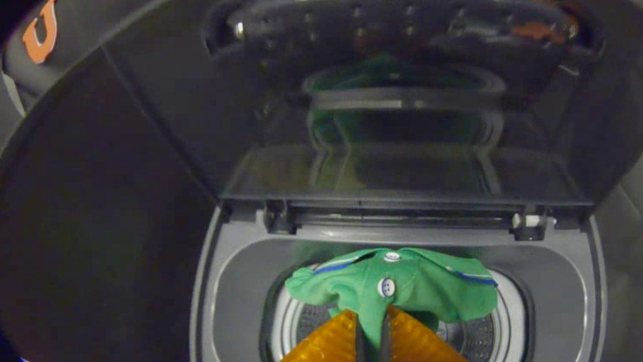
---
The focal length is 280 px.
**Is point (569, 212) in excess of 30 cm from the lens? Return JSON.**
{"answer": false}

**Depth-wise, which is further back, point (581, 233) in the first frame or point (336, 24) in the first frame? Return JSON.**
{"answer": "point (581, 233) in the first frame"}

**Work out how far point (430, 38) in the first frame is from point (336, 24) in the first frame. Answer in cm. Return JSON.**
{"answer_cm": 4.6}

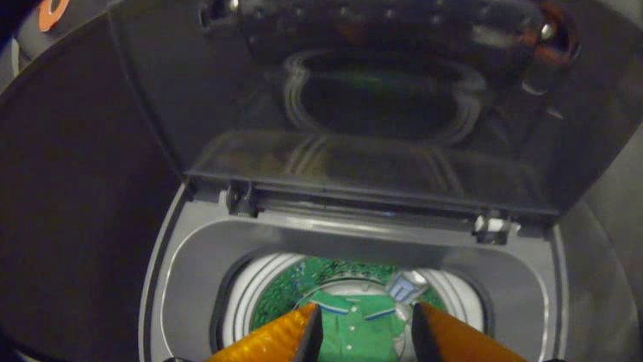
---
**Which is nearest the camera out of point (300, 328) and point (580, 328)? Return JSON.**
{"answer": "point (300, 328)"}

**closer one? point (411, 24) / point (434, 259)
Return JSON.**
{"answer": "point (411, 24)"}

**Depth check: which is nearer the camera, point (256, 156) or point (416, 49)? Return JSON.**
{"answer": "point (416, 49)"}

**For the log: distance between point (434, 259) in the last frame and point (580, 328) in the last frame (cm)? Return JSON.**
{"answer_cm": 52.8}

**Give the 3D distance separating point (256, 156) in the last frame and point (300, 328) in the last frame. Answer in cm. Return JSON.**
{"answer_cm": 15.5}

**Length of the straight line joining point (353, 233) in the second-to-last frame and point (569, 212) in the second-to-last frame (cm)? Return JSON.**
{"answer_cm": 18.9}

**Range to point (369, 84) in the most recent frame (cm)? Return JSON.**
{"answer_cm": 15.1}

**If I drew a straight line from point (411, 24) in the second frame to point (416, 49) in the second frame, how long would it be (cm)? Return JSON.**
{"answer_cm": 1.8}

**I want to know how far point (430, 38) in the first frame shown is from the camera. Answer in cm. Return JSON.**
{"answer_cm": 11.0}

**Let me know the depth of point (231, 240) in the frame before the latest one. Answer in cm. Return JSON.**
{"answer_cm": 25.1}

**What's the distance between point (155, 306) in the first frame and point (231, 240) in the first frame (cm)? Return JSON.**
{"answer_cm": 13.6}

